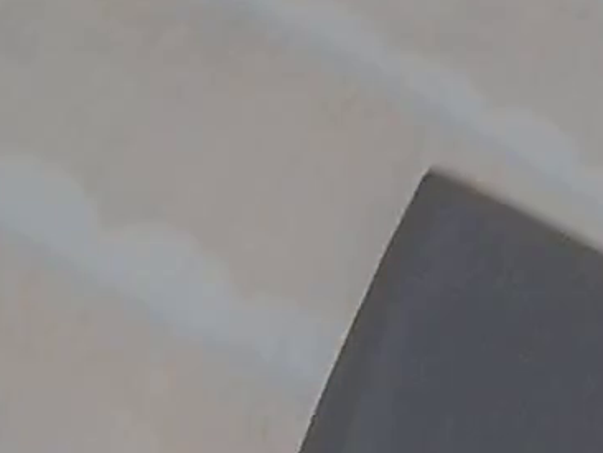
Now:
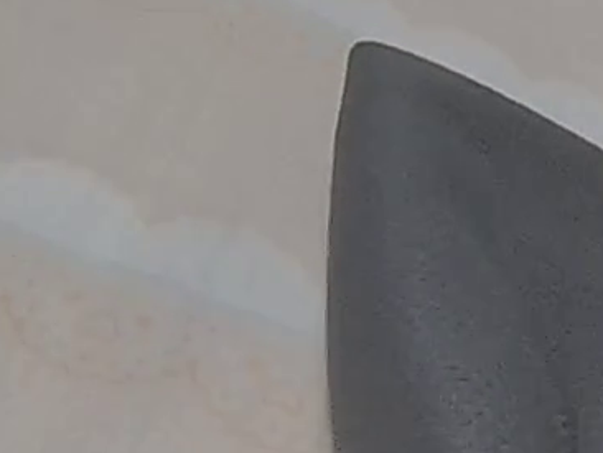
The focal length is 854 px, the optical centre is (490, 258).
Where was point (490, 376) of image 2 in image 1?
out of view
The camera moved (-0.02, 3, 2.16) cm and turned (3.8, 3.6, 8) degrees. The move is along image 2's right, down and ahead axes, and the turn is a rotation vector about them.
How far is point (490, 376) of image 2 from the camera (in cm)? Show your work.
Same point in image 1: out of view, so can't triangulate
Depth by eye ≈ 12.8 cm
